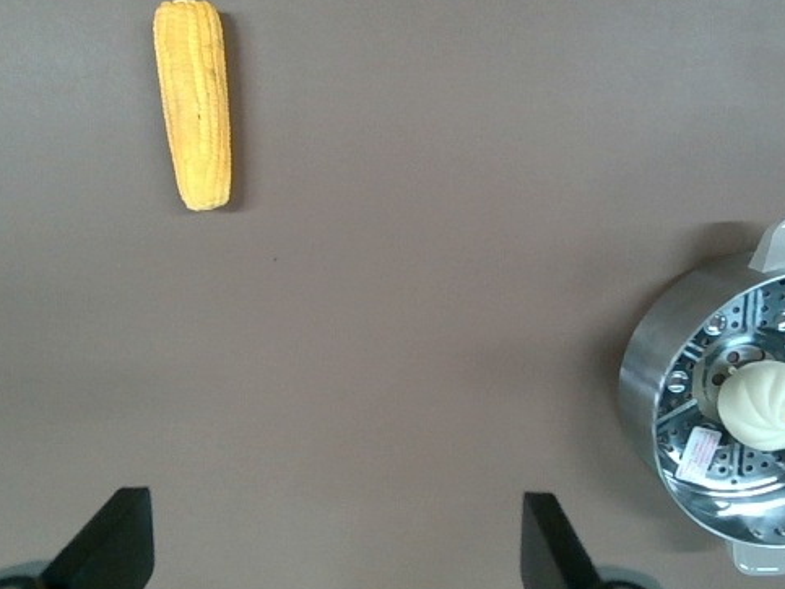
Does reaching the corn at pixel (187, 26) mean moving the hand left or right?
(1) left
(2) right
(1) left
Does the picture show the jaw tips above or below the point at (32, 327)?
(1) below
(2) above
(1) below
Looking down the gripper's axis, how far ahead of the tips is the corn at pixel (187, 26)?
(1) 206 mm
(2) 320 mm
(2) 320 mm
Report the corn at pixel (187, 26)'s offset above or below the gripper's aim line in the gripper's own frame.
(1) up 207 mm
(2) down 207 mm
(1) up 207 mm
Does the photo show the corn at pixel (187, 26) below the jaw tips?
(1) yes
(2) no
(2) no
